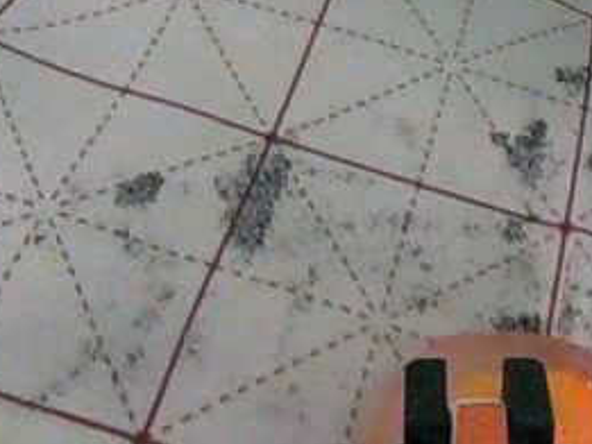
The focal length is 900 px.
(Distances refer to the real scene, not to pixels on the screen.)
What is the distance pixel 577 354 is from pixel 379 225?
70 millimetres

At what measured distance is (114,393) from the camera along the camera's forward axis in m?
0.245

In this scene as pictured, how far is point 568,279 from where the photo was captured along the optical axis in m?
0.272

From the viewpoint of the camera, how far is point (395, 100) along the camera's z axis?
301mm

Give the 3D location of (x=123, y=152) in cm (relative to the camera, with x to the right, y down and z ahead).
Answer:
(-5.1, -2.2, 28.1)

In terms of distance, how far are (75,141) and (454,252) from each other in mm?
120

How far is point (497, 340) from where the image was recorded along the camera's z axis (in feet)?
0.806

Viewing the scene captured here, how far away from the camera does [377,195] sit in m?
0.282

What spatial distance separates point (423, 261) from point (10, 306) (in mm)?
114

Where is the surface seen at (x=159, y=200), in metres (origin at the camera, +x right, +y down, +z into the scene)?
(-0.039, -0.007, 0.274)

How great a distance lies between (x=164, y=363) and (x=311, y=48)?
0.120 meters

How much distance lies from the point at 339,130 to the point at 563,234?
80mm

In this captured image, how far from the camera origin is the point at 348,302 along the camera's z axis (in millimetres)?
262

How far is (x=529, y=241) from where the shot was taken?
279mm

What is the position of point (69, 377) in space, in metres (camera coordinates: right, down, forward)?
(-0.057, 0.039, 0.246)

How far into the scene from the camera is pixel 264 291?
262mm

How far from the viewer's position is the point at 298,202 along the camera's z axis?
0.278 metres

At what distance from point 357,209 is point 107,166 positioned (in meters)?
0.076
